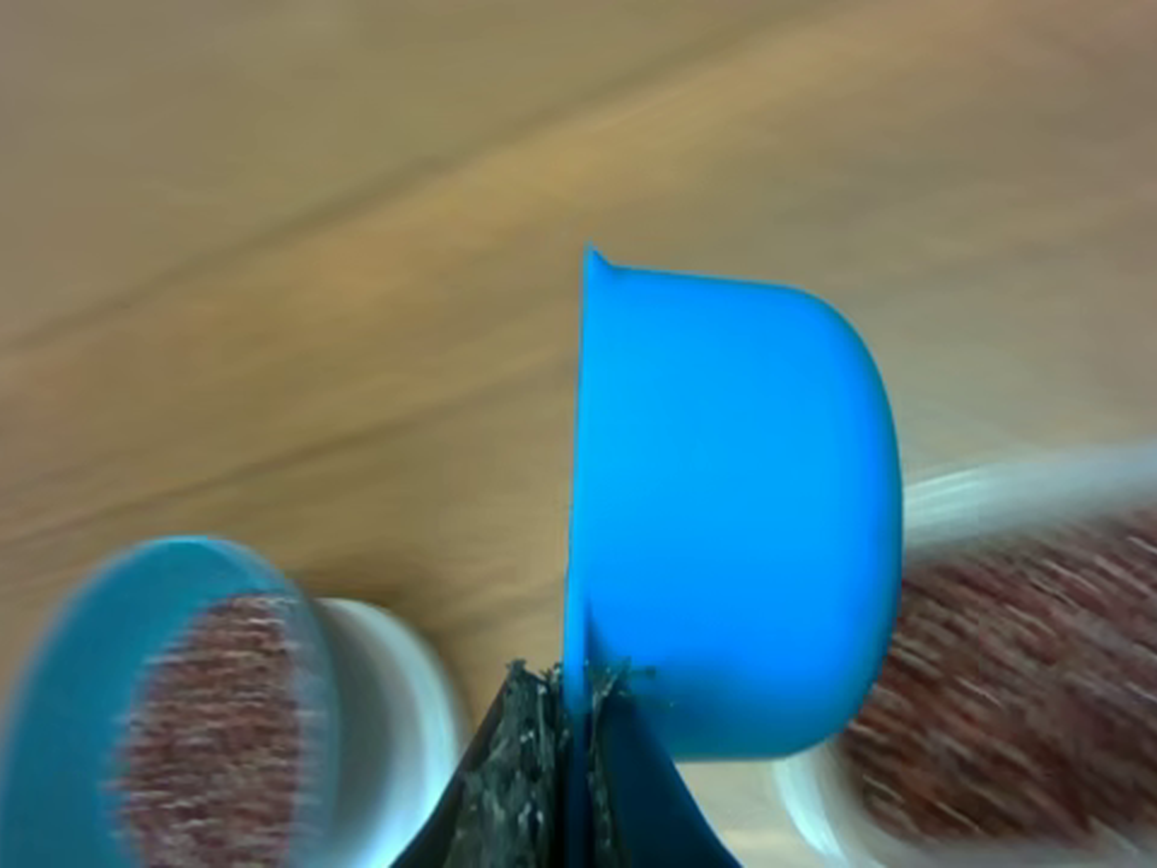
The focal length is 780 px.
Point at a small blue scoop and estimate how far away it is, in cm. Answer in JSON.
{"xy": [733, 483], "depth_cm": 9.7}
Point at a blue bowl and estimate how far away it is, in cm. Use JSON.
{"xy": [49, 799], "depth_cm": 32.0}
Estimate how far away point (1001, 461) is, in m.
0.295
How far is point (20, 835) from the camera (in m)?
0.307
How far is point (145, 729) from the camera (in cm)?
34.3
